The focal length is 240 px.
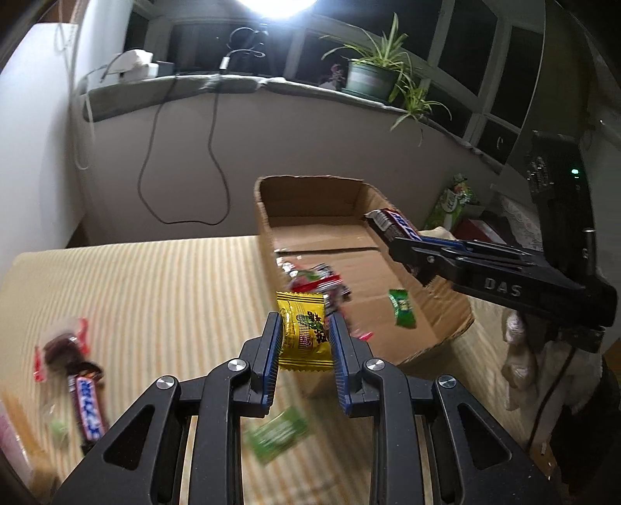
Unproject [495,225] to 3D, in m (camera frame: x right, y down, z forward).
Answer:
(0.855, -0.147, 0.821)

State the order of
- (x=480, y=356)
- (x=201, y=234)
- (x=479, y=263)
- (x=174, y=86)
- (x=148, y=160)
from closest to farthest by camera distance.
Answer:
(x=479, y=263) → (x=480, y=356) → (x=174, y=86) → (x=148, y=160) → (x=201, y=234)

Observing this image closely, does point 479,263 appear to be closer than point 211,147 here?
Yes

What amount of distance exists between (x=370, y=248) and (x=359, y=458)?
0.259 metres

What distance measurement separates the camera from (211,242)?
0.910ft

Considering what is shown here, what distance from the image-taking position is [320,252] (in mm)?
296

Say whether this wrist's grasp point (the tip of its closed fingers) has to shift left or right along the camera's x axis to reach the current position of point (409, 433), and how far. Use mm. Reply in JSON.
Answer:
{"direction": "right", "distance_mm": 28}

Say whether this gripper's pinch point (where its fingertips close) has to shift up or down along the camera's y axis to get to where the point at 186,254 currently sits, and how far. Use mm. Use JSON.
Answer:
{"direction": "up", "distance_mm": 39}

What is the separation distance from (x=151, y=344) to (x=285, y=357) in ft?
0.459

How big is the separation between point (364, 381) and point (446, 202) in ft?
2.984

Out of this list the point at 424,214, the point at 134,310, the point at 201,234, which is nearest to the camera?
the point at 134,310

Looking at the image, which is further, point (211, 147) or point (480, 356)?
point (211, 147)

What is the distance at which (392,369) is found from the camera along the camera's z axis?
0.244 feet

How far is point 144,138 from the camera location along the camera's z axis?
15.13 inches

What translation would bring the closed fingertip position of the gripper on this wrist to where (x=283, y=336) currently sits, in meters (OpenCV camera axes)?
(-0.011, 0.003, -0.020)

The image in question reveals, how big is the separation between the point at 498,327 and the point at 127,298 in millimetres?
479

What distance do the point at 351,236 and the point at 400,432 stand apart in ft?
0.973

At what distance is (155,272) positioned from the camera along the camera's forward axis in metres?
0.221

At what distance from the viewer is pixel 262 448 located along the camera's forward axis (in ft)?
0.423

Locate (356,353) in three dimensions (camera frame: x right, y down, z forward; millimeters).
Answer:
(20, 37, 88)

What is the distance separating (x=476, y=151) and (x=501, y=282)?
3.055 feet

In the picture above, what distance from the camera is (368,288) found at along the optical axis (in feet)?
0.882

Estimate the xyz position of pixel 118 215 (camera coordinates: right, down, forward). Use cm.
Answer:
(-48.2, -11.1, 46.6)

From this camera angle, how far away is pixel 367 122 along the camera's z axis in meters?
0.538

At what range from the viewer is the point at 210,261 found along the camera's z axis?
0.832 ft

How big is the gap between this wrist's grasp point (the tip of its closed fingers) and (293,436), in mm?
98

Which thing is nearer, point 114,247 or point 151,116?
point 114,247
